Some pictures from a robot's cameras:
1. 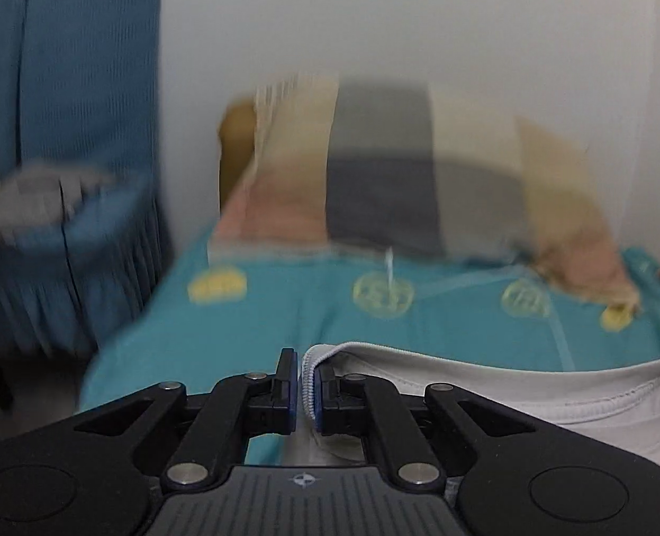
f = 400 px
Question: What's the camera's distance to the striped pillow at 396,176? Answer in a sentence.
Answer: Looking through the camera, the striped pillow at 396,176 is about 594 millimetres away.

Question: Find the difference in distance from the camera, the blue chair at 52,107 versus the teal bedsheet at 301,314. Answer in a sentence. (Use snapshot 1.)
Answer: Depth-wise, the blue chair at 52,107 exceeds the teal bedsheet at 301,314 by 292 millimetres.

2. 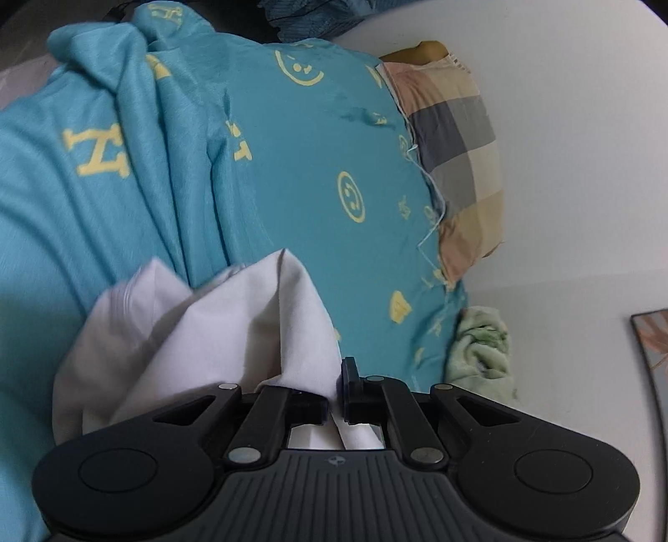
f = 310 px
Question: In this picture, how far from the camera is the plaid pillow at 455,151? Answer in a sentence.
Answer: From the lens, the plaid pillow at 455,151 is about 832 millimetres away.

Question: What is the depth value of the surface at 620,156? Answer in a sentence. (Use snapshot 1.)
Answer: Looking through the camera, the surface at 620,156 is about 790 millimetres away.

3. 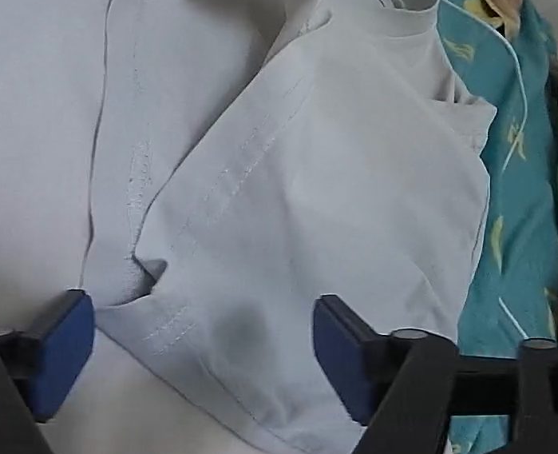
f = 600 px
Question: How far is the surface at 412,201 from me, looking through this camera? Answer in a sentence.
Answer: Measured from the camera, the surface at 412,201 is 265 millimetres away.

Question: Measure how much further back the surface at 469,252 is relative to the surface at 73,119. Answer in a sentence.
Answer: The surface at 469,252 is more remote from the camera than the surface at 73,119 by 130 millimetres.

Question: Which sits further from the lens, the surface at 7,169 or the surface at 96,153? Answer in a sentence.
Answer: Ranking the surface at 96,153 and the surface at 7,169 by depth, the farther comes out as the surface at 96,153.

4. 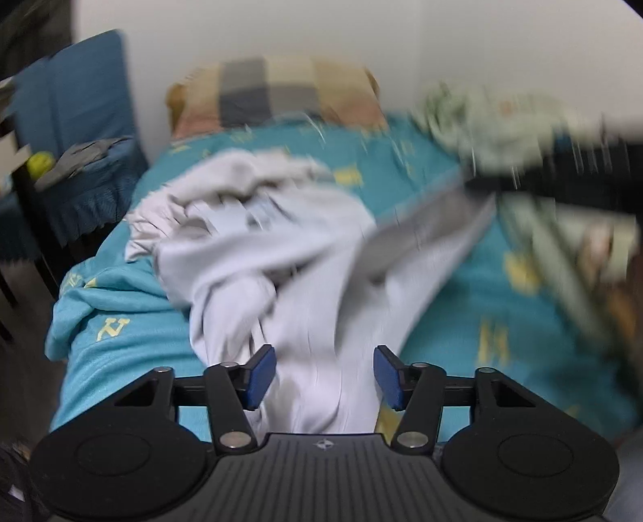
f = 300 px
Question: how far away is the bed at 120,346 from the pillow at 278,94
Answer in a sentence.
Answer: The segment joining the pillow at 278,94 and the bed at 120,346 has a length of 975 millimetres.

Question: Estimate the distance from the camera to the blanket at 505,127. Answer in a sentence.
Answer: In camera coordinates, the blanket at 505,127 has a depth of 484 millimetres.

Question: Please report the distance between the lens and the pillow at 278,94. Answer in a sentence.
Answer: In this image, the depth of the pillow at 278,94 is roughly 963 millimetres.

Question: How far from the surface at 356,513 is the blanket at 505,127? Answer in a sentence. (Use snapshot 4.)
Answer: The blanket at 505,127 and the surface at 356,513 sit about 650 millimetres from each other.

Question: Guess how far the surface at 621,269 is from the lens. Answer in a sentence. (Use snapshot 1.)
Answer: Along the camera's viewing axis, the surface at 621,269 is 553 millimetres out.

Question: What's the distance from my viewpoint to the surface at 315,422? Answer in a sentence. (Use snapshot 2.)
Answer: In camera coordinates, the surface at 315,422 has a depth of 103 millimetres.

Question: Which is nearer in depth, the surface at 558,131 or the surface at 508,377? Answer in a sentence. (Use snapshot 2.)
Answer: Checking the surface at 558,131 against the surface at 508,377, the one with less depth is the surface at 508,377.

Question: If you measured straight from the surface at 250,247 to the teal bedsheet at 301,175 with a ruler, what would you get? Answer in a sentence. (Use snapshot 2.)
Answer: The distance separating the surface at 250,247 and the teal bedsheet at 301,175 is roughly 133 millimetres.

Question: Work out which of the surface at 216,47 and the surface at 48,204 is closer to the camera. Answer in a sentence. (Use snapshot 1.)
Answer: Of the surface at 216,47 and the surface at 48,204, the shallower in depth is the surface at 48,204.

